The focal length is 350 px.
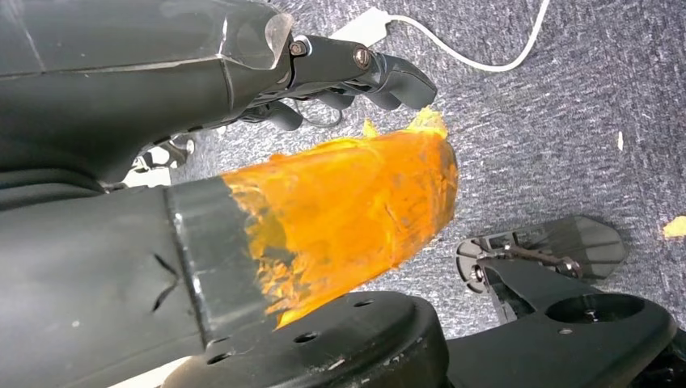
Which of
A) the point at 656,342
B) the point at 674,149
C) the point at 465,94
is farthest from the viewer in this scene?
the point at 465,94

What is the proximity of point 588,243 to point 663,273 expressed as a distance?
8.3cm

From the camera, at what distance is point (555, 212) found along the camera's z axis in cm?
48.1

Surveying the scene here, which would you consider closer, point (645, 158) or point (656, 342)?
point (656, 342)

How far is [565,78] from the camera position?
0.460 m

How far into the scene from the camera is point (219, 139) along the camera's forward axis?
0.894m

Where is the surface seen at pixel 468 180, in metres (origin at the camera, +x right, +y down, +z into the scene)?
(0.197, -0.025, 0.548)

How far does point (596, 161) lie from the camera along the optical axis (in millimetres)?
447

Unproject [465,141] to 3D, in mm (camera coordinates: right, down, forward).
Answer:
(190, -85, 544)

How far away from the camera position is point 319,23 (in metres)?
0.678

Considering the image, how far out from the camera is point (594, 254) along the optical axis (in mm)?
443

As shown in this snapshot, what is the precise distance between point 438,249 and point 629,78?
343 mm

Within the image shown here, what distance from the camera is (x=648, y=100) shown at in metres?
0.414

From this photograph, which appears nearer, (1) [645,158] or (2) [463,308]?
(1) [645,158]

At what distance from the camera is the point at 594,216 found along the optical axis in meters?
0.454

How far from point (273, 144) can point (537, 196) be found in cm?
53.0

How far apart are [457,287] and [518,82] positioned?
0.329m

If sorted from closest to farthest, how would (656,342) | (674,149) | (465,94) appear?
(656,342)
(674,149)
(465,94)

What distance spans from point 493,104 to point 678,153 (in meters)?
0.218

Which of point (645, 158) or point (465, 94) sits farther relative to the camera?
point (465, 94)

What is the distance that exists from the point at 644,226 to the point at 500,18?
0.335m

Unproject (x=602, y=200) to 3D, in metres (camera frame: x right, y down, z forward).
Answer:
(0.334, 0.004, 0.448)

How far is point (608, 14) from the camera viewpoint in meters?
0.429
